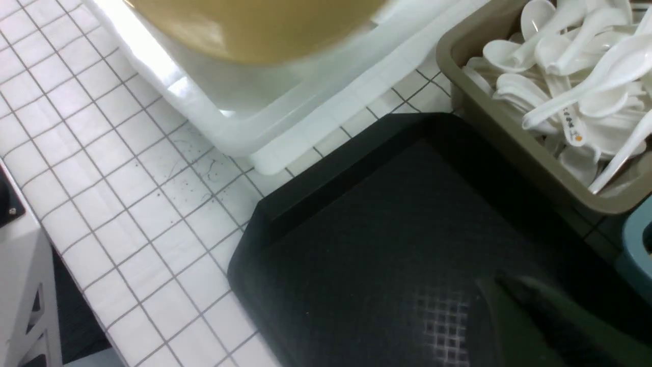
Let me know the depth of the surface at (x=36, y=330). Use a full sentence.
By my estimate, the surface at (x=36, y=330) is 0.522 meters from the camera.
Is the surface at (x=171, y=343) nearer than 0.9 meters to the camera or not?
yes
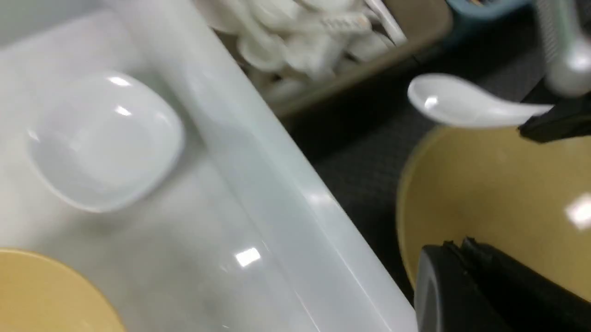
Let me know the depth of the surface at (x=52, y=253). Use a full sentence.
By my estimate, the surface at (x=52, y=253) is 0.364 meters from the camera.
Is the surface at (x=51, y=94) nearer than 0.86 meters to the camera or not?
yes
